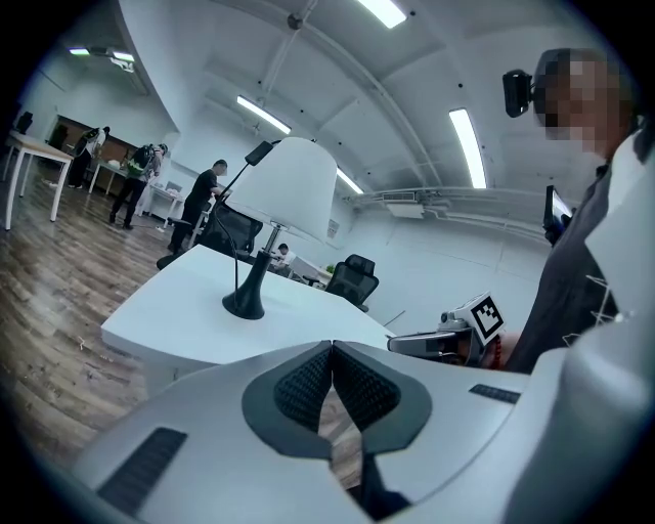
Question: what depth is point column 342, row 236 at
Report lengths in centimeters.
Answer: Approx. 497.4cm.

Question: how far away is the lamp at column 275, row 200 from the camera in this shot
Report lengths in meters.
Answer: Approx. 0.220m.

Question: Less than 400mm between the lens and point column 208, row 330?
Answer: Yes.

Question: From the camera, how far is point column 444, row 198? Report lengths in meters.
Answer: Approx. 2.611m.

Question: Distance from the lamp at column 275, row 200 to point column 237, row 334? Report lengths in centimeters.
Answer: Approx. 23.5cm.

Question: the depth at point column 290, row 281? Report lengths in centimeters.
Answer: Approx. 77.5cm.

